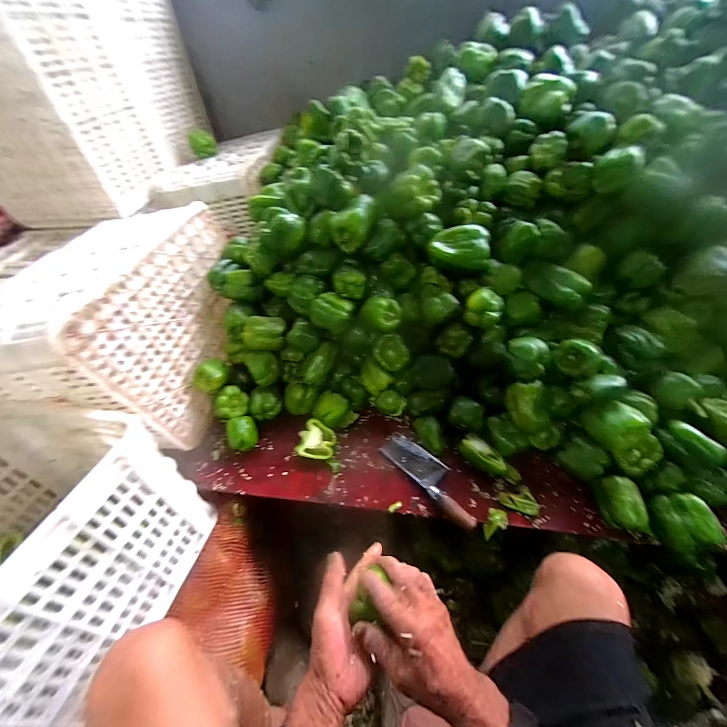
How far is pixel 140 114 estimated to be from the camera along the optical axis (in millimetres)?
841

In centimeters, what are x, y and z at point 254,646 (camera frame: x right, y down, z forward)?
(-19.0, 49.0, 53.2)

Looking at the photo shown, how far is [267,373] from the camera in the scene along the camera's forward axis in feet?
2.168

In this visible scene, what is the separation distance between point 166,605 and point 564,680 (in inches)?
22.81

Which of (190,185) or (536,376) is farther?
(190,185)

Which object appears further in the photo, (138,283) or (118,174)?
(118,174)

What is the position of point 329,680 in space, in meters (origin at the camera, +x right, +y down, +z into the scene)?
(-0.036, 0.327, 0.317)

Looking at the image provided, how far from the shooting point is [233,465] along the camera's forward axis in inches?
24.51

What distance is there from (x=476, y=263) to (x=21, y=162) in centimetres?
112.1

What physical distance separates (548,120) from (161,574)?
3.665 feet

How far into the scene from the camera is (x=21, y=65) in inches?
23.85

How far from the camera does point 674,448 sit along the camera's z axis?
52.3cm

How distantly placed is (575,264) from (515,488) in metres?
0.484

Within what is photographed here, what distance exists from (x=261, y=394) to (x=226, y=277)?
0.877 ft

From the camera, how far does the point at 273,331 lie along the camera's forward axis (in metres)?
0.631

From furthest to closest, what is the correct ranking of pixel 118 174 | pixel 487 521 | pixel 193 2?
1. pixel 193 2
2. pixel 118 174
3. pixel 487 521

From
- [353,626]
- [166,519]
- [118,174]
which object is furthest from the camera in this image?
[118,174]

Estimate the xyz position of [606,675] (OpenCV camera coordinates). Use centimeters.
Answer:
(27.9, 36.0, 35.4)

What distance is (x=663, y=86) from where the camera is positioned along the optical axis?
0.641 metres

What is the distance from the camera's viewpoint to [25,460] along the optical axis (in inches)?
22.95

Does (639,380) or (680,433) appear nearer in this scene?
(680,433)

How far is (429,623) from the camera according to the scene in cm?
34.1

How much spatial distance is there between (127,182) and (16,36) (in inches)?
10.93
